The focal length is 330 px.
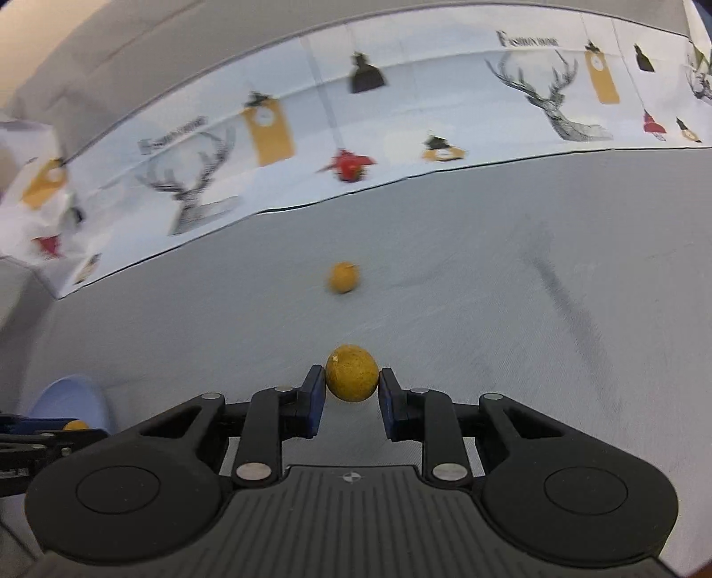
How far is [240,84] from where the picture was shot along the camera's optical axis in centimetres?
39.5

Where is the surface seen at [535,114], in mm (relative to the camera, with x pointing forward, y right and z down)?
(402, 278, -284)

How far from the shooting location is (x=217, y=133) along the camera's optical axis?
1.428 ft

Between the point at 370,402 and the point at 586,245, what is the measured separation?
9.51 inches

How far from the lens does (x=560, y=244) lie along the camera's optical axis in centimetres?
26.4

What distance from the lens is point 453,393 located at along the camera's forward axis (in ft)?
0.675

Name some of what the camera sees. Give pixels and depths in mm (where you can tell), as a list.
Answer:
- blue plate (66, 398)
- small red fruit (349, 170): 388 mm

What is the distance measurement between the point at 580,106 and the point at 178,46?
643 millimetres

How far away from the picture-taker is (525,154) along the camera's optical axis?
368 mm

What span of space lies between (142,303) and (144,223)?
0.200 m

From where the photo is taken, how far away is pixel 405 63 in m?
0.390

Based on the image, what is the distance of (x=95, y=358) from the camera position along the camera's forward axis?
0.299 meters

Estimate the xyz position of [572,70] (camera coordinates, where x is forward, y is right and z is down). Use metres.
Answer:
(0.367, 0.365, -0.382)

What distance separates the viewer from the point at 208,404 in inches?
3.35

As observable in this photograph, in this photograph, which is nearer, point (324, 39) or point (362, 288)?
point (362, 288)

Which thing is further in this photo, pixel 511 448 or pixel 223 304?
pixel 223 304

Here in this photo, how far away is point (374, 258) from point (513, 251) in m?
0.127

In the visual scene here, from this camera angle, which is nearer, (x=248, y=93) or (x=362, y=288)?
(x=362, y=288)
